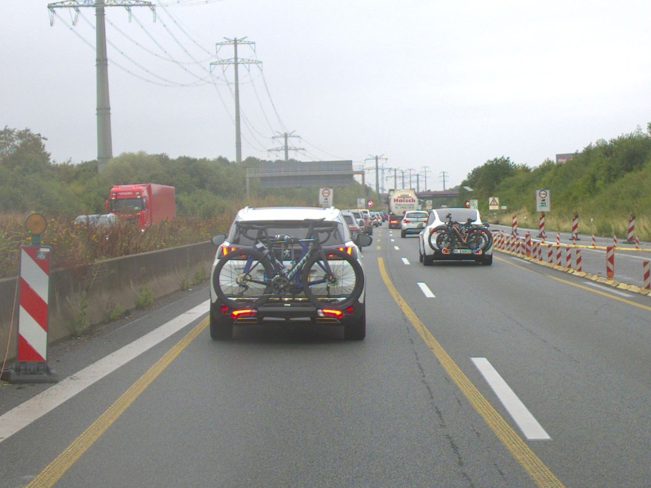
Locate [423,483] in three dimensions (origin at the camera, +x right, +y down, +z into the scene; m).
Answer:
(0.55, 1.35, 9.24)

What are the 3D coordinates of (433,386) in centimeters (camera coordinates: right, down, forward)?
(94, 123, 1419)

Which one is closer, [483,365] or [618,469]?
[618,469]

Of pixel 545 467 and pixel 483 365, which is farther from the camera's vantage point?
pixel 483 365

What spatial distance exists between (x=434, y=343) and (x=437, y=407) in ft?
20.4

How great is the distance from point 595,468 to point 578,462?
0.23 metres

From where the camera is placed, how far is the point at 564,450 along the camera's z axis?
1047cm

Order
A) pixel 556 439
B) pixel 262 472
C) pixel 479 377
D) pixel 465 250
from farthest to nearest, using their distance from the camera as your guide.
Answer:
1. pixel 465 250
2. pixel 479 377
3. pixel 556 439
4. pixel 262 472

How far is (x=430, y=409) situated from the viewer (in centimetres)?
1273

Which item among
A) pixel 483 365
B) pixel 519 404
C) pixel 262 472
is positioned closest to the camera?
pixel 262 472

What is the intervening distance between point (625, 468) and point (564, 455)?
68cm

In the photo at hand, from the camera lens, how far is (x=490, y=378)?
14.9 m

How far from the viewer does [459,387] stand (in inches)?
555

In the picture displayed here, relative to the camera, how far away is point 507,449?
10509 mm

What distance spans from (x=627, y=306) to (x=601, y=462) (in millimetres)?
16266

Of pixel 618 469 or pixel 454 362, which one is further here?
pixel 454 362

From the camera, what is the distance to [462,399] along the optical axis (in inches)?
527

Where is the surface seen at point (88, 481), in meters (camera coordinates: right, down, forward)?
(-1.34, 1.33, 9.24)

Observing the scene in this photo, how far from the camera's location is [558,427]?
1160cm

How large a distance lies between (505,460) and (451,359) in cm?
671

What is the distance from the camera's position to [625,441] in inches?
431

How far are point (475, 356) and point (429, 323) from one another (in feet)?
16.0

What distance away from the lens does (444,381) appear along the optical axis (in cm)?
1452
